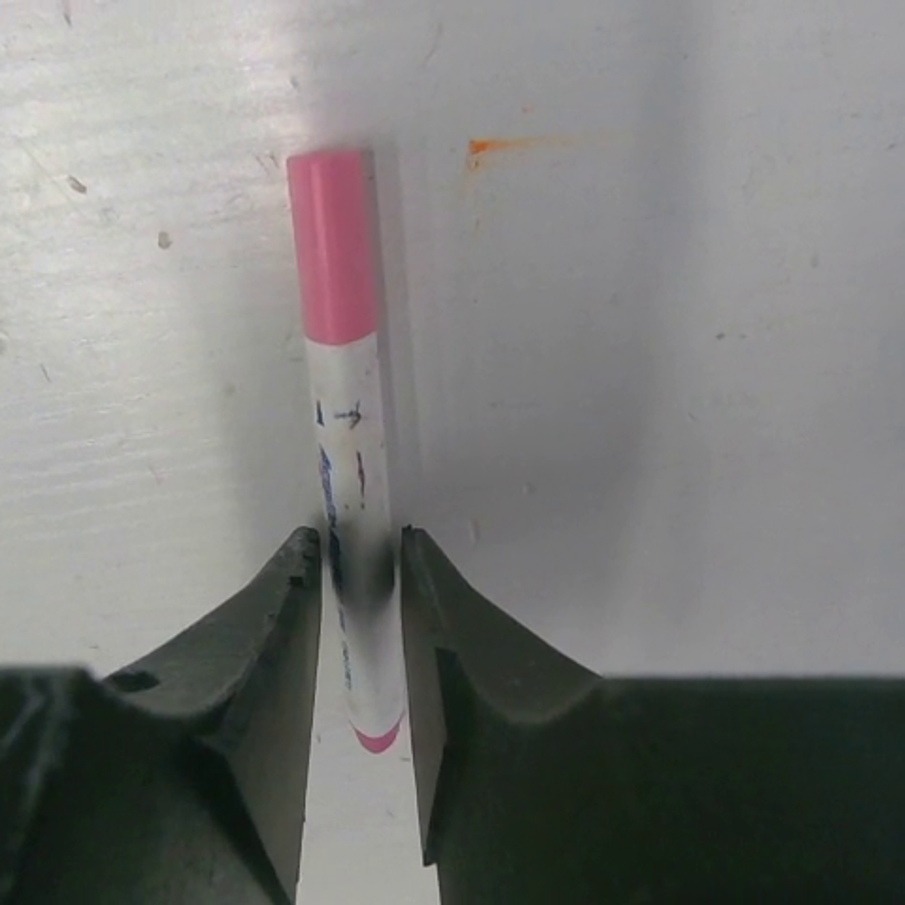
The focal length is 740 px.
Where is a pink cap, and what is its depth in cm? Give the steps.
Location: (330, 212)
Edge pixels: (324, 151), (345, 342)
Size in the image = sqrt((345 - 324)^2 + (342 - 151)^2) = 192 px
True size: about 3.0 cm
Depth = focal length * true size / size in the image = 740 * 3.0 / 192 = 11.6 cm
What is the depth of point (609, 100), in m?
0.117
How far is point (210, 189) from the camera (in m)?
0.124
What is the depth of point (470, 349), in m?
0.134
